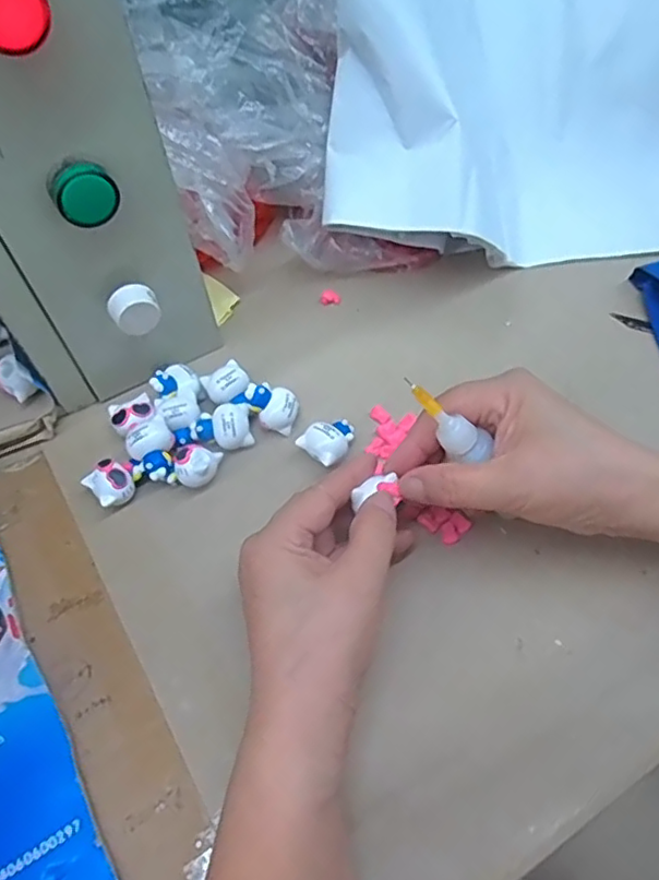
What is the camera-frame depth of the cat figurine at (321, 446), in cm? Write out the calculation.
Edge pixels: (346, 420), (314, 460)
Physical size across the line of sight ≈ 2.9 cm
Size in pixels = √((346 - 314)² + (460 - 420)²) = 51 px
Focal length ≈ 650 px
Depth = focal length · physical size / size in pixels = 650 · 2.9 / 51 = 37.0 cm
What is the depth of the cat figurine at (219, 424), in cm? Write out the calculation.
Edge pixels: (189, 427), (250, 427)
Physical size across the line of sight ≈ 3.5 cm
Size in pixels = 250 - 189 = 61 px
Depth = focal length · physical size / size in pixels = 650 · 3.5 / 61 = 37.3 cm
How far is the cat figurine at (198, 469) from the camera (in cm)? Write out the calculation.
Edge pixels: (173, 458), (222, 458)
Physical size across the line of sight ≈ 2.7 cm
Size in pixels = 222 - 173 = 49 px
Depth = focal length · physical size / size in pixels = 650 · 2.7 / 49 = 35.8 cm
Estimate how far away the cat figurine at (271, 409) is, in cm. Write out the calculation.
Edge pixels: (244, 393), (298, 414)
Physical size across the line of sight ≈ 3.4 cm
Size in pixels = √((298 - 244)² + (414 - 393)²) = 58 px
Depth = focal length · physical size / size in pixels = 650 · 3.4 / 58 = 38.1 cm
